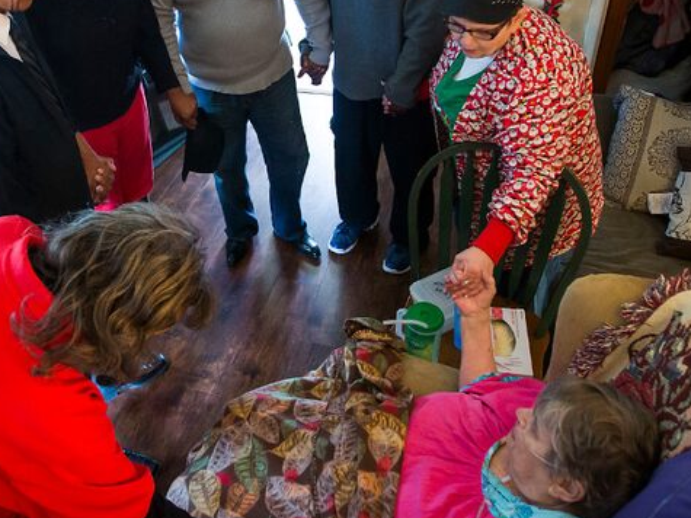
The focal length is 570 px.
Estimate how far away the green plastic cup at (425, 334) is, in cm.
141.6
